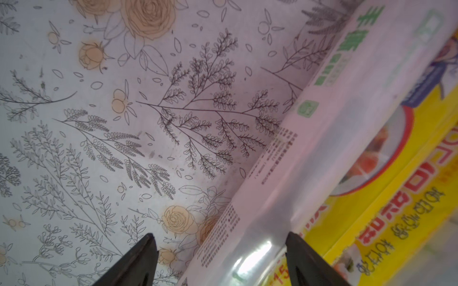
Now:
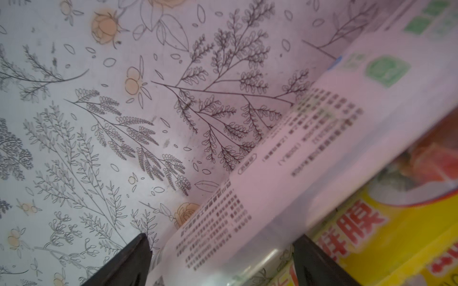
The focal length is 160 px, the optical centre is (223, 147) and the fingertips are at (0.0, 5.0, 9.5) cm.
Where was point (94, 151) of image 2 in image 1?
[83, 165]
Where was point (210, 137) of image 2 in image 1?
[191, 147]
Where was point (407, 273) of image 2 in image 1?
[343, 245]
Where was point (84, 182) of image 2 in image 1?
[74, 194]
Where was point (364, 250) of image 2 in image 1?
[314, 231]
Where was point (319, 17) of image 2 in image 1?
[272, 50]
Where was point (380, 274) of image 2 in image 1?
[325, 248]
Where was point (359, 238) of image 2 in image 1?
[310, 223]
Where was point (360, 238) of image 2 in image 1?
[311, 223]
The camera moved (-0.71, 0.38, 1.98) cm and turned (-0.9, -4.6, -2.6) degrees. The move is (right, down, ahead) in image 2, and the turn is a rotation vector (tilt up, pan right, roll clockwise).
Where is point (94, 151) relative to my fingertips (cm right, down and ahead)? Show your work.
In image 1: (83, 165)
Lens distortion: small
Without the rotation = (83, 165) rotated by (0.9, 4.6, 2.6) degrees = (104, 156)
Parallax in x = 104 - 94 = 10 px
Pixels from centre = 104 - 223 = -119 px
Depth = (focal length * move right - pixels from centre * move ahead) / parallax = (160 * (-0.71) - (-119) * 1.98) / 10 = (-113.6 - (-235.62)) / 10 = 122.02 / 10 = 12.2 cm
Right of the camera = (x - centre x) * depth / focal length = (94 - 223) * 12.2 / 160 = -9.8 cm
Down from the camera = (y - centre y) * depth / focal length = (151 - 147) * 12.2 / 160 = 0.3 cm
From the fingertips = (right, down, depth) - fingertips = (-9.8, 0.3, 12.2) - (0.0, 5.0, 9.5) = (-9.8, -4.7, 2.7) cm
Between the fingers? no
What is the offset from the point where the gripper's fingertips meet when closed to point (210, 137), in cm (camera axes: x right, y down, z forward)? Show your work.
In image 1: (191, 147)
Lens distortion: small
Without the rotation = (191, 147) rotated by (0.9, 4.6, 2.6) degrees = (204, 143)
Parallax in x = 204 - 210 = -6 px, too small to triangulate
Depth by eye ~ 11.3 cm
Right of the camera = (x - centre x) * depth / focal length = (210 - 223) * 11.3 / 160 = -0.9 cm
Down from the camera = (y - centre y) * depth / focal length = (137 - 147) * 11.3 / 160 = -0.7 cm
From the fingertips = (right, down, depth) - fingertips = (-0.9, -0.7, 11.3) - (0.0, 5.0, 9.5) = (-0.9, -5.7, 1.8) cm
Between the fingers? no
